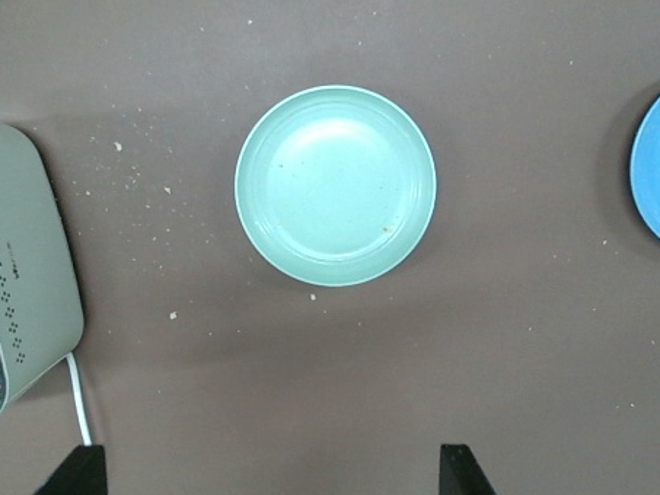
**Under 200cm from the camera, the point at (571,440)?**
yes

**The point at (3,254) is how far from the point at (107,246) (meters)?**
0.139m

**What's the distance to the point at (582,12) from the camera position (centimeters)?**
55.1cm

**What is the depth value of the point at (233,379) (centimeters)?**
61.3cm

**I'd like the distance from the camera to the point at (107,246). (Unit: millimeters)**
580mm

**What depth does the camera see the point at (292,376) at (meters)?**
0.614m

